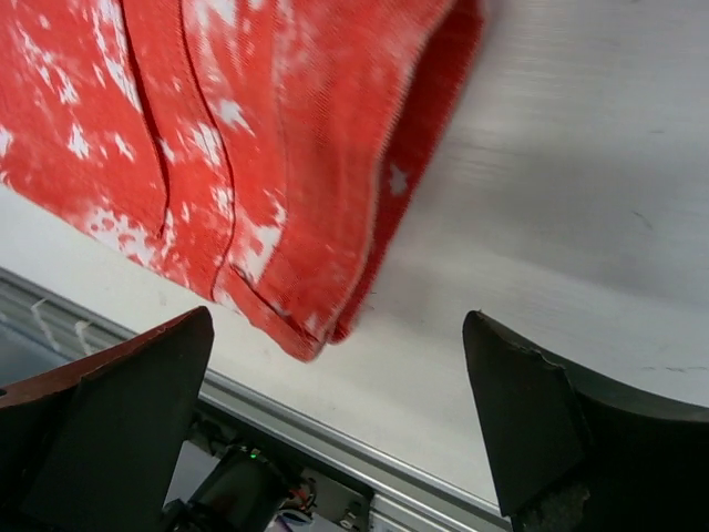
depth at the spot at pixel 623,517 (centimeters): 6.8
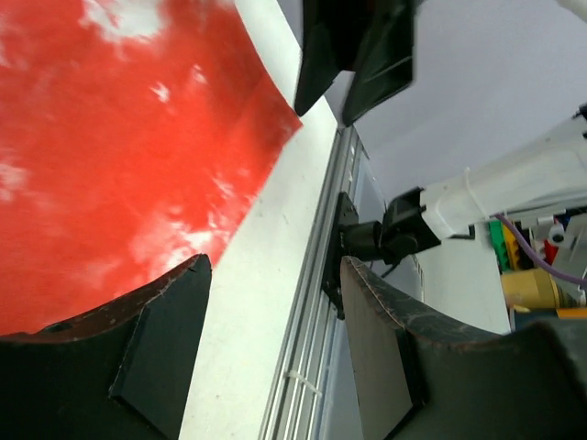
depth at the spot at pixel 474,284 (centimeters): 278.4
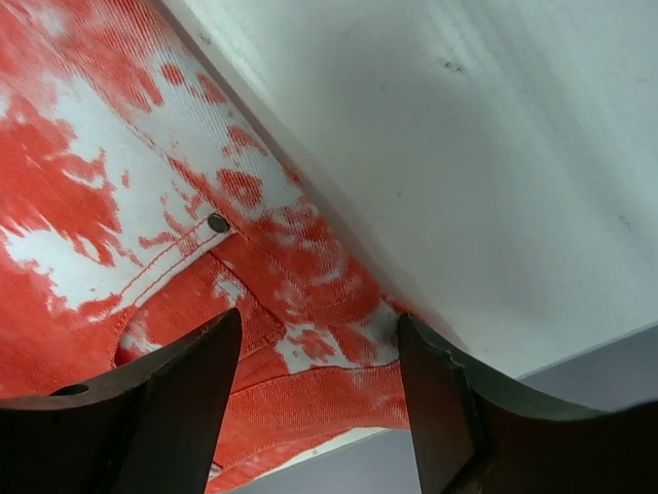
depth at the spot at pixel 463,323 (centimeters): 16.0
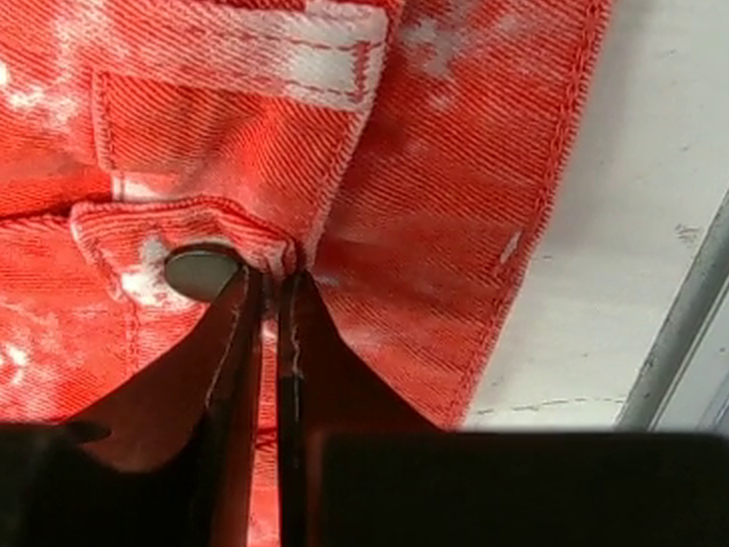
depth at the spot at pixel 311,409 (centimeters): 8.5
